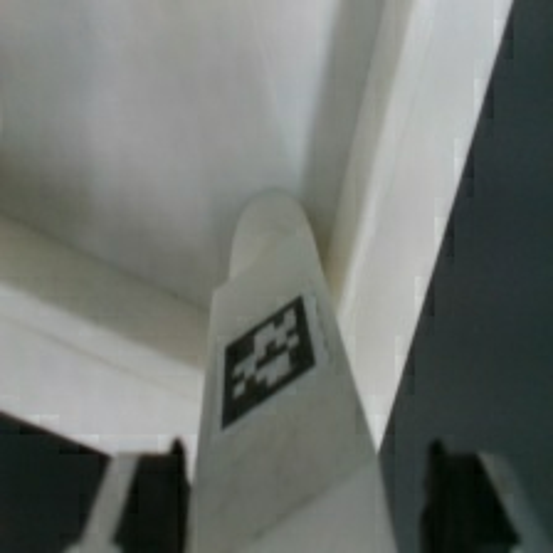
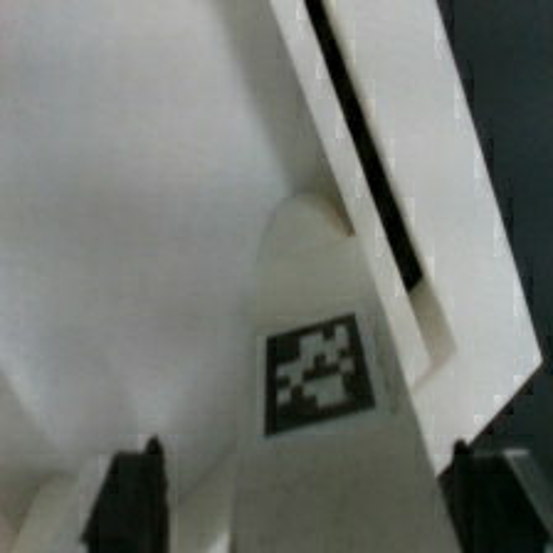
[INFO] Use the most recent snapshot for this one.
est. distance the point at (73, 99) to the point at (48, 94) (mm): 7
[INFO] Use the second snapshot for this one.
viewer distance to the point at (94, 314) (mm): 136
